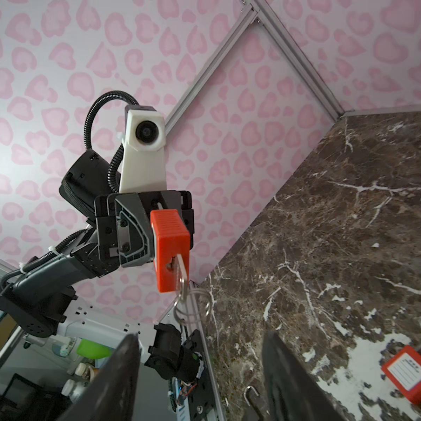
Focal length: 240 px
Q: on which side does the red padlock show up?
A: right
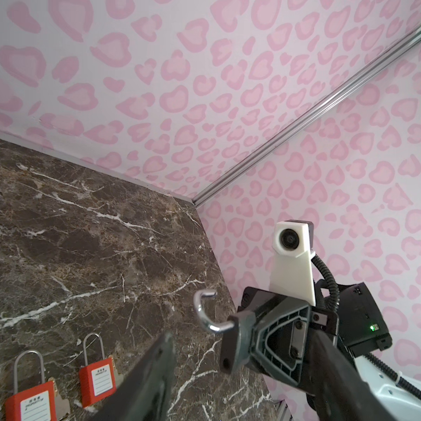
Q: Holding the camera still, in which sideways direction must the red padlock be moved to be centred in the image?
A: right
